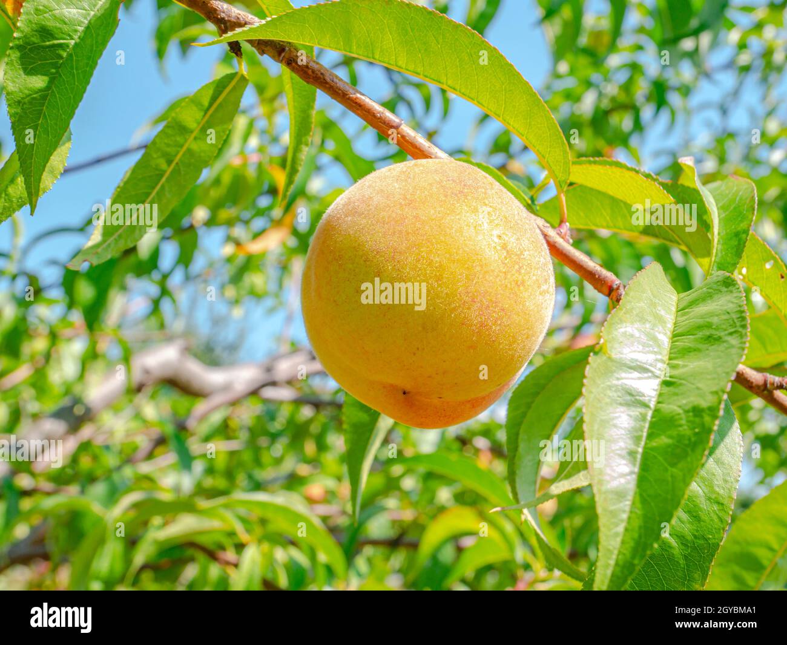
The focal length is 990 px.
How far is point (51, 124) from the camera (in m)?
0.28
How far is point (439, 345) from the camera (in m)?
0.27
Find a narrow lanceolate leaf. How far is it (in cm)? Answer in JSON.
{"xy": [657, 406], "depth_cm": 23.5}
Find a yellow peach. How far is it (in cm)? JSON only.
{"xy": [427, 291], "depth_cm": 26.7}
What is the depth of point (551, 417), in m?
0.34
